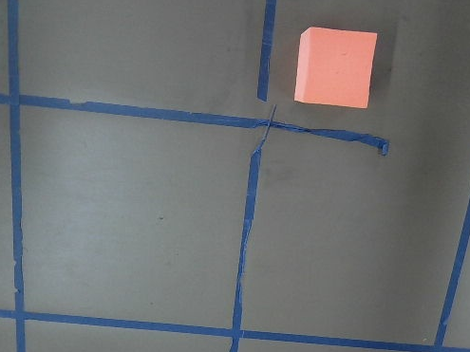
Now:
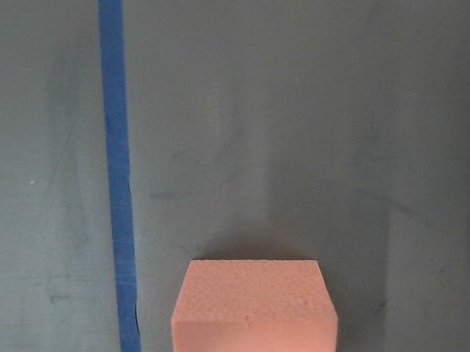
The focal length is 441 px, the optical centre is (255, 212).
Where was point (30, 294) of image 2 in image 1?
[218, 45]
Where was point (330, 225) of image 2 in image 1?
[370, 23]
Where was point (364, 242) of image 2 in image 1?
[385, 34]
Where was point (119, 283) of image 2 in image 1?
[263, 43]
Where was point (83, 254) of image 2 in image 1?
[248, 26]
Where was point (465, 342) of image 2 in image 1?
[428, 95]
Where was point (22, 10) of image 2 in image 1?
out of view
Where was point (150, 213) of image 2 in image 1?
[285, 7]
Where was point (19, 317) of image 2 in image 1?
[210, 58]
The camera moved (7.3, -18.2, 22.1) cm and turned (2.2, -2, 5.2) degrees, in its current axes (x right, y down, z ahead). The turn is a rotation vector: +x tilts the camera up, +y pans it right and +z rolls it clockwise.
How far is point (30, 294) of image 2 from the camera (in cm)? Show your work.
In image 1: (218, 45)
Lens distortion: small
Corrected for the turn = (218, 45) rotated by (-2.2, 2, -5.2) degrees = (220, 68)
Parallax in y = 68 - 294 = -226 px
Pixels from centre = 68 - 212 = -144 px
Depth = (focal length · move down - pixels from centre · move ahead) / parallax = (441 · (-18.2) - (-144) · 22.1) / (-226) = (-8026.2 - (-3182.4)) / (-226) = -4843.8 / (-226) = 21.4 cm
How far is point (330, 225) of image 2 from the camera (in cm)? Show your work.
In image 1: (370, 23)
Lens distortion: small
Corrected for the turn = (370, 23) rotated by (-2.2, 2, -5.2) degrees = (368, 31)
Parallax in y = 31 - 225 = -194 px
Pixels from centre = 31 - 212 = -181 px
Depth = (focal length · move down - pixels from centre · move ahead) / parallax = (441 · (-18.2) - (-181) · 22.1) / (-194) = (-8026.2 - (-4000.1)) / (-194) = -4026.1 / (-194) = 20.8 cm
